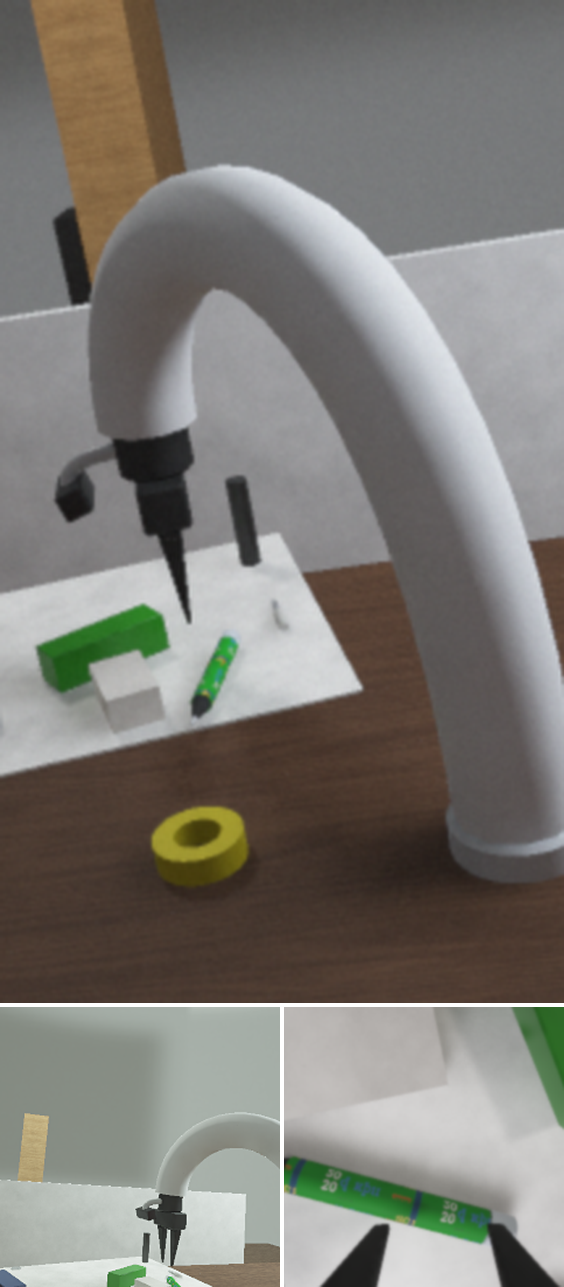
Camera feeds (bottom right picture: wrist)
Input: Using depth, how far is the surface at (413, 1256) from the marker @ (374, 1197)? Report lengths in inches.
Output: around 1.9 in
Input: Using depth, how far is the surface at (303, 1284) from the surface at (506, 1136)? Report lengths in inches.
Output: around 5.5 in
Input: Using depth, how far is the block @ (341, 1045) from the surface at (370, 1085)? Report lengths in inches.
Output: around 0.7 in
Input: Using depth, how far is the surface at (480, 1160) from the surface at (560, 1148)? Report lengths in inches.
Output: around 1.5 in
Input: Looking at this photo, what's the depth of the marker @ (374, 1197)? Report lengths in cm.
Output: around 16.0 cm
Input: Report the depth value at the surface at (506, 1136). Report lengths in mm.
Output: around 166 mm
